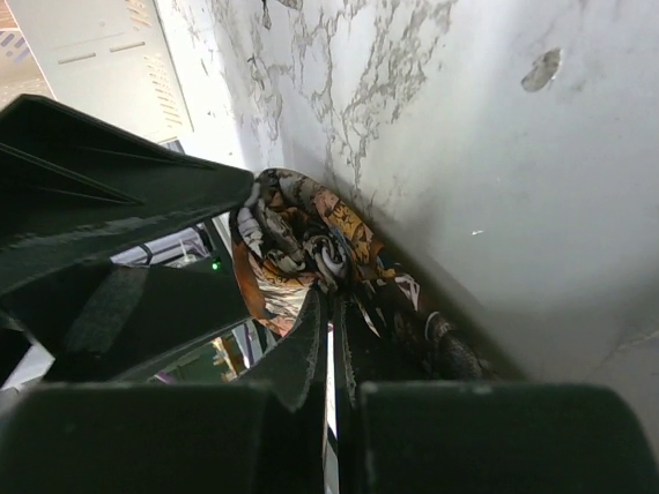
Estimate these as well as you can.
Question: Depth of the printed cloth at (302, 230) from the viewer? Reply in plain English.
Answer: 147 mm or so.

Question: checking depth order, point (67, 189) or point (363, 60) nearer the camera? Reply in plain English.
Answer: point (363, 60)

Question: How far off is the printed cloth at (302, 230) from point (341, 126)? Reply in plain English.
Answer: approx 40 mm

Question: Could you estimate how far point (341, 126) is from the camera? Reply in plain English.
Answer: Around 120 mm.

